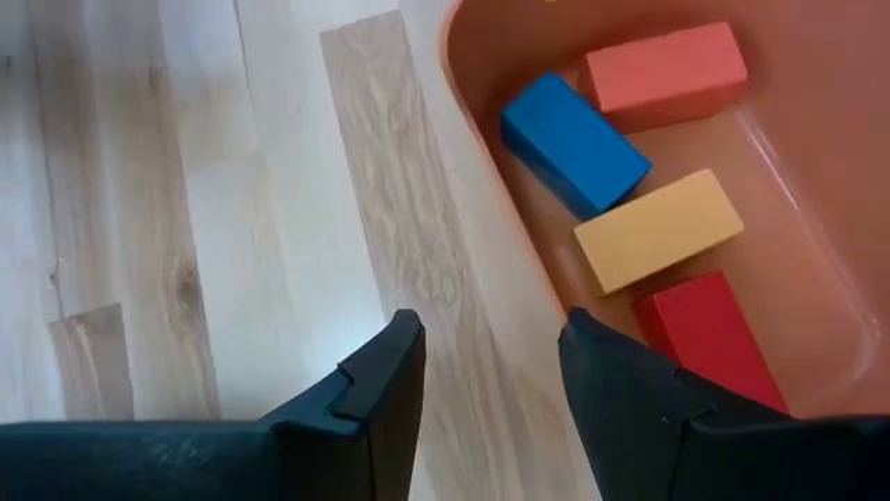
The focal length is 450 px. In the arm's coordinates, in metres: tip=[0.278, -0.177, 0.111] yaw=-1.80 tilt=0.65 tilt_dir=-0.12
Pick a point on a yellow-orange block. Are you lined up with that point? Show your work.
Yellow-orange block: at (654, 231)
Where the gripper would land if it went straight down: (491, 360)
Gap right in the image: about 0.065 m
Gap up in the image: about 0.045 m
Image right, in the arm's axes = (cos(yaw), sin(yaw)) = (cos(-1.80), sin(-1.80)) = (-0.227, -0.974)
Image up, in the arm's axes = (-sin(yaw), cos(yaw)) = (0.974, -0.227)
Move = gap right * image right + gap up * image up = 0.065 * (-0.227, -0.974) + 0.045 * (0.974, -0.227) = (0.029, -0.074) m
New position = tip + move = (0.278, -0.177) + (0.029, -0.074) = (0.307, -0.251) m
Length of the move = sqrt(0.029^2 + (-0.074)^2) = 0.079 m
Lined up (within 0.02 m)? 0.079 >= 0.02, so no
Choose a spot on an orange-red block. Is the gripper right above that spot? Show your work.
Orange-red block: at (669, 78)
Where the gripper would land if it went straight down: (491, 360)
Gap right in the image: about 0.078 m
Gap up in the image: about 0.111 m
Image right, in the arm's axes = (cos(yaw), sin(yaw)) = (cos(-1.80), sin(-1.80)) = (-0.227, -0.974)
Image up, in the arm's axes = (-sin(yaw), cos(yaw)) = (0.974, -0.227)
Move = gap right * image right + gap up * image up = 0.078 * (-0.227, -0.974) + 0.111 * (0.974, -0.227) = (0.090, -0.101) m
New position = tip + move = (0.278, -0.177) + (0.090, -0.101) = (0.368, -0.278) m
Length of the move = sqrt(0.090^2 + (-0.101)^2) = 0.135 m
Lined up (within 0.02 m)? 0.135 >= 0.02, so no
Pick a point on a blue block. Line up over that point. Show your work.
Blue block: at (581, 159)
Where the gripper would land if it went straight down: (491, 360)
Gap right in the image: about 0.040 m
Gap up in the image: about 0.077 m
Image right, in the arm's axes = (cos(yaw), sin(yaw)) = (cos(-1.80), sin(-1.80)) = (-0.227, -0.974)
Image up, in the arm's axes = (-sin(yaw), cos(yaw)) = (0.974, -0.227)
Move = gap right * image right + gap up * image up = 0.040 * (-0.227, -0.974) + 0.077 * (0.974, -0.227) = (0.066, -0.056) m
New position = tip + move = (0.278, -0.177) + (0.066, -0.056) = (0.344, -0.233) m
Length of the move = sqrt(0.066^2 + (-0.056)^2) = 0.087 m
Already lined up (within 0.02 m)? 0.087 >= 0.02, so no
